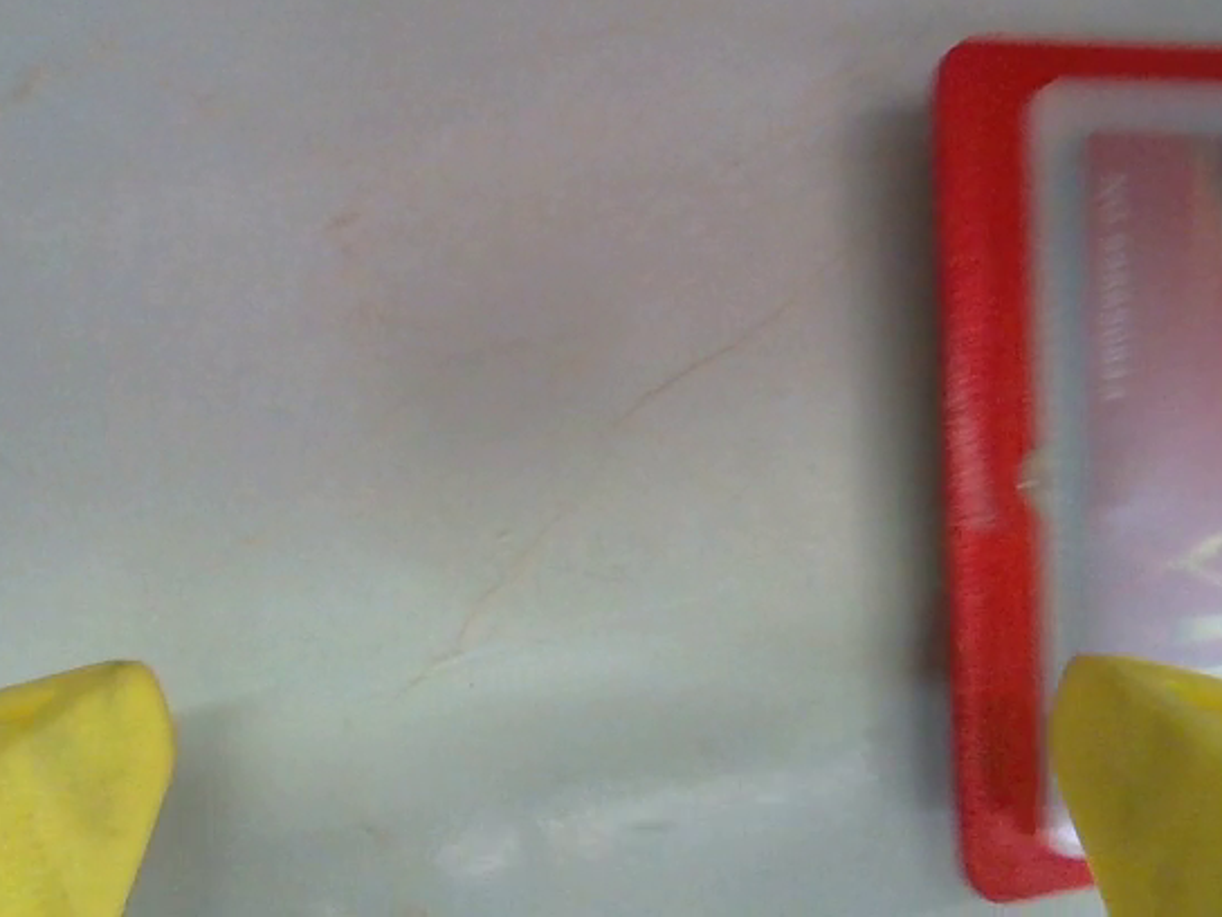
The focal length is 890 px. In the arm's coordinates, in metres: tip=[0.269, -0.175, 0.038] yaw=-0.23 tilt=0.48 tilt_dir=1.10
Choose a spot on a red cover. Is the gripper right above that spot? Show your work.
Red cover: at (987, 84)
Where the gripper would land: (584, 643)
Offset right in the image ≈ 0.050 m
Offset up in the image ≈ 0.070 m
Image right, in the arm's axes = (cos(yaw), sin(yaw)) = (cos(-0.23), sin(-0.23)) = (0.974, -0.228)
Image up, in the arm's axes = (-sin(yaw), cos(yaw)) = (0.228, 0.974)
Move = offset right · image right + offset up · image up = 0.050 · (0.974, -0.228) + 0.070 · (0.228, 0.974) = (0.065, 0.057) m
New position = tip + move = (0.269, -0.175) + (0.065, 0.057) = (0.334, -0.118) m
Length of the move = √(0.065² + 0.057²) = 0.086 m
Lined up (within 0.02 m)? 0.086 ≥ 0.02, so no
